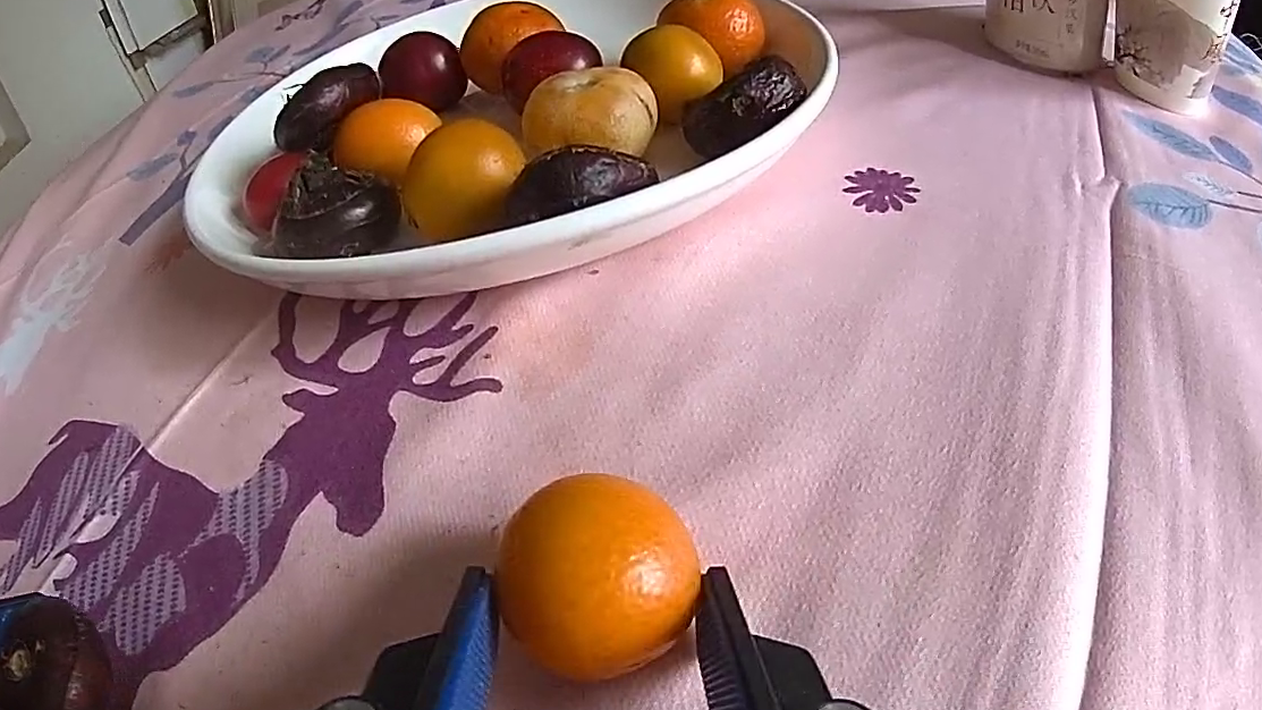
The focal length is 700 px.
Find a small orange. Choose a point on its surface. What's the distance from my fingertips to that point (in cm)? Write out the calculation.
Where the fingertips would meet: at (604, 604), depth ≈ 12.9 cm
Small orange: at (596, 575), depth ≈ 10.7 cm
Forward = object depth - fingertip depth = 10.7 - 12.9 = -2.2 cm
Right of the fingertips ≈ -0.1 cm
Down from the fingertips ≈ -1.1 cm
Distance = √(forward² + right² + down²) = √((-2.2)² + (-0.1)² + (-1.1)²) = 2.5 cm
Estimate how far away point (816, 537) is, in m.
0.138
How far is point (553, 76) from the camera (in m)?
0.212
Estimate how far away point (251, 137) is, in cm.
27.0
